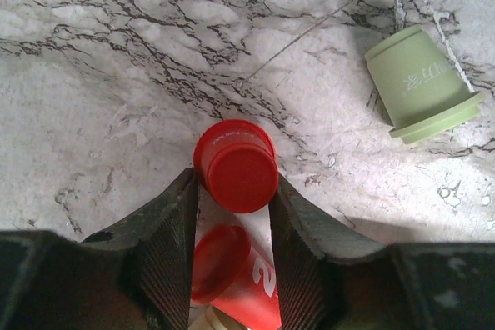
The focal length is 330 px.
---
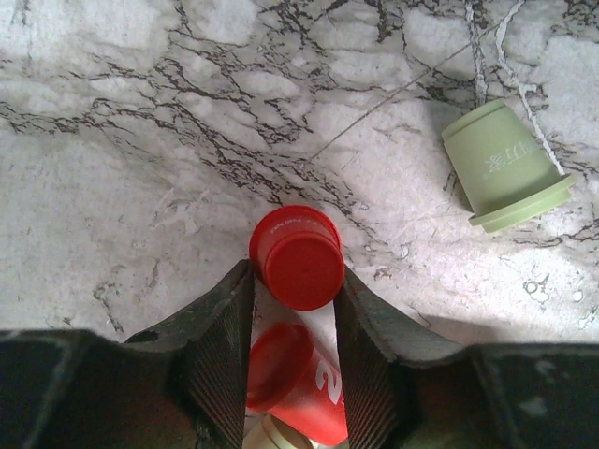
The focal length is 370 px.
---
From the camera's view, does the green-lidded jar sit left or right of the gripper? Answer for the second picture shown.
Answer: right
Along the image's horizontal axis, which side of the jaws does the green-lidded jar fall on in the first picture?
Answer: right
